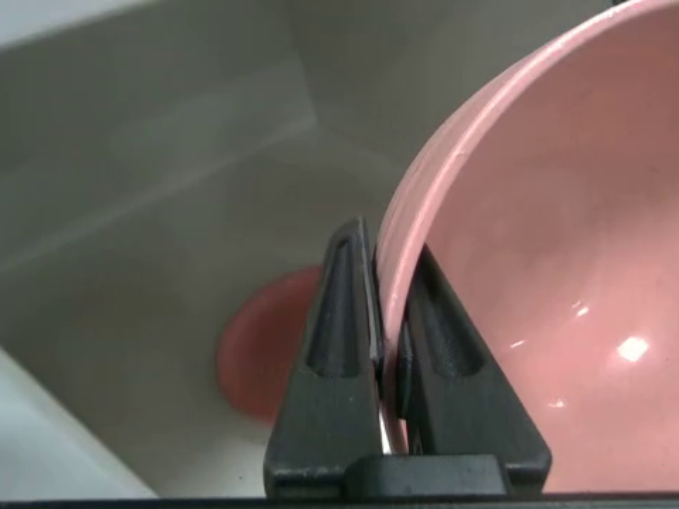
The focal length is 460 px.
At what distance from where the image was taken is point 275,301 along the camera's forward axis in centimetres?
40.9

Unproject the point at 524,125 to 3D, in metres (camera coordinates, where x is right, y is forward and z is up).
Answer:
(0.052, 0.131, 0.037)

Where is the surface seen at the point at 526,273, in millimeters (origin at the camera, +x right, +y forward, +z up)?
(64, 156, -7)

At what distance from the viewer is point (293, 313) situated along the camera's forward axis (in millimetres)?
400

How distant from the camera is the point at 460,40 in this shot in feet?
1.316

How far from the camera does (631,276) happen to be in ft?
0.517

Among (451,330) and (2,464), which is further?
(2,464)

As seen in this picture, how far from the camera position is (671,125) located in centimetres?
13.6

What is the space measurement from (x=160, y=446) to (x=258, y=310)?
129mm

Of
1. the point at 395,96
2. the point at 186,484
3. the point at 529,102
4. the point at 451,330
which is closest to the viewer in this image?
the point at 451,330

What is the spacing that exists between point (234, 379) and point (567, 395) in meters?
0.266

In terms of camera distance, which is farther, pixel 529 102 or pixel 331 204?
pixel 331 204

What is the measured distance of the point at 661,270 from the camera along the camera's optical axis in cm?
15.5

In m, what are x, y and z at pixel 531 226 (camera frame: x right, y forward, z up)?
(0.063, 0.152, 0.009)

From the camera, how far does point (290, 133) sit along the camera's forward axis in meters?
0.654

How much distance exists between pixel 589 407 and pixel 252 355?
0.901 ft

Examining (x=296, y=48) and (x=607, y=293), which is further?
(x=296, y=48)

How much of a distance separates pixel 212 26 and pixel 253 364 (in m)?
0.389

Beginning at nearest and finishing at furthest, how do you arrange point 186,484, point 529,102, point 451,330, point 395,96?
point 451,330 → point 529,102 → point 186,484 → point 395,96

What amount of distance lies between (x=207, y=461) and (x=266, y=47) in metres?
0.485

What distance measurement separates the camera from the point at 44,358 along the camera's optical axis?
15.68 inches

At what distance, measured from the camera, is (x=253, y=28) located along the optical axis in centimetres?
56.0

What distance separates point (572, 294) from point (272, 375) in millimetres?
259
